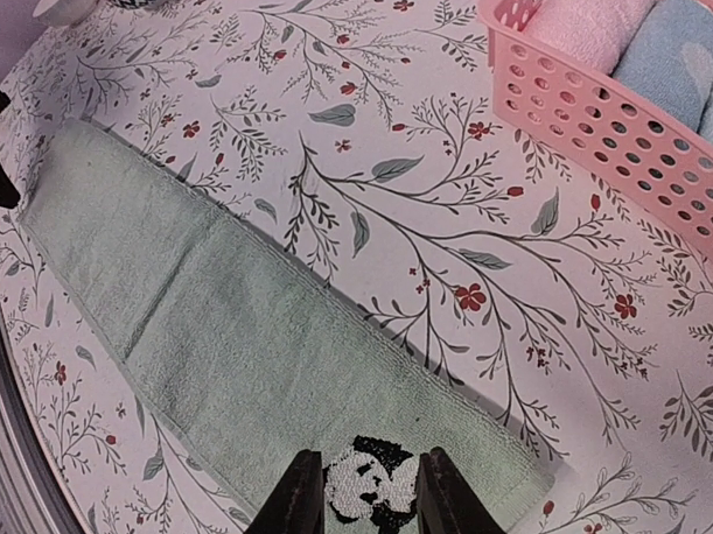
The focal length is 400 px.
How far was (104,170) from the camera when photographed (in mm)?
299

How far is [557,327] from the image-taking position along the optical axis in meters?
0.191

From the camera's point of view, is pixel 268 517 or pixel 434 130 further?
pixel 434 130

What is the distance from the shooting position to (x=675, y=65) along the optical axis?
0.156 meters

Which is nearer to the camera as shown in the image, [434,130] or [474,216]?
[474,216]

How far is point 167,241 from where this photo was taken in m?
0.248

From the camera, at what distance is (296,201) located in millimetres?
245

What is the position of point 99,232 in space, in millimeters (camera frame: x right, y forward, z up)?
(-211, 280, 28)

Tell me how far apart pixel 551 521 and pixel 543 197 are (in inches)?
7.17

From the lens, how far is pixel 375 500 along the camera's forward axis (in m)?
0.182

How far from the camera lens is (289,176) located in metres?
0.251

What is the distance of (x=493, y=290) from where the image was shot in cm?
20.4

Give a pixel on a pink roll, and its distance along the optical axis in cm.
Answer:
(579, 18), 16.8 cm

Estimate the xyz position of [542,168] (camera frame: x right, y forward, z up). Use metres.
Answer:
(0.111, 0.216, 0.059)

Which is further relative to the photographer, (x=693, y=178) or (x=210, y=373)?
(x=210, y=373)

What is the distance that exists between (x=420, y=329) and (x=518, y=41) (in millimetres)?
152

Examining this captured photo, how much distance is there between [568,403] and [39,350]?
0.401 meters

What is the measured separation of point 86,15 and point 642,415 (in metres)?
0.779
